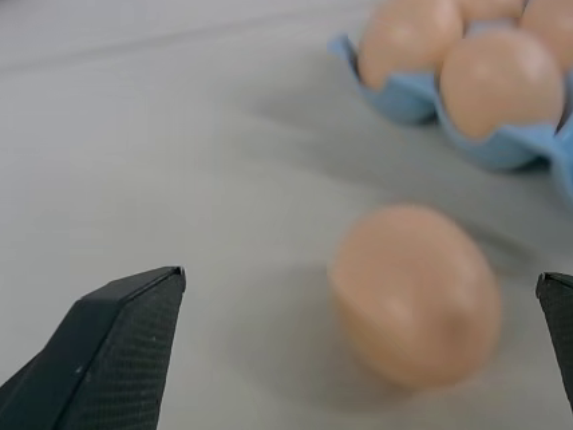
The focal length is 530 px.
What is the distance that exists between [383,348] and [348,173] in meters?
0.091

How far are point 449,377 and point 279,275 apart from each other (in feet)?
0.186

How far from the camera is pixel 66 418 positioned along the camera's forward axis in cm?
5.9

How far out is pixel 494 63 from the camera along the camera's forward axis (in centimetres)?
17.4

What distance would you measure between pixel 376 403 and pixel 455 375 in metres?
0.020

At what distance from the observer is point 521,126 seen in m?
0.165

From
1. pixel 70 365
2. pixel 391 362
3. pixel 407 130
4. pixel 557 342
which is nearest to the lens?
pixel 70 365

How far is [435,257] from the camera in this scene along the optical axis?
0.118 meters

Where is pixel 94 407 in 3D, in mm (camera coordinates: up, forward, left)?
(-24, 64, 23)

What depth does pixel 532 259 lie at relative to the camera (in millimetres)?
161

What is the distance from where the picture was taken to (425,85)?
19.0 cm

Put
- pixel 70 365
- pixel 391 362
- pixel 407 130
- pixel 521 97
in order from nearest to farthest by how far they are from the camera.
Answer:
pixel 70 365, pixel 391 362, pixel 521 97, pixel 407 130

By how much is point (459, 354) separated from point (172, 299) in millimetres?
66

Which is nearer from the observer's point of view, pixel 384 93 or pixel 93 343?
pixel 93 343

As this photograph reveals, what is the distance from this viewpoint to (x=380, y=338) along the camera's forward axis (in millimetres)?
125

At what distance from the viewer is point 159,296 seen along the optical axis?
0.090 m

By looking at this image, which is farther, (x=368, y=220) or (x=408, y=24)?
(x=408, y=24)

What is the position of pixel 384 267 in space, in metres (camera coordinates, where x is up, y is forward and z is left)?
(-0.013, 0.126, -0.024)

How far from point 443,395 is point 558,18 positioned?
15.1cm

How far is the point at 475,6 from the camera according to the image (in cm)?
21.3

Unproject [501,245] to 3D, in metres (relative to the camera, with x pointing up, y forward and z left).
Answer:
(-0.010, 0.167, -0.070)
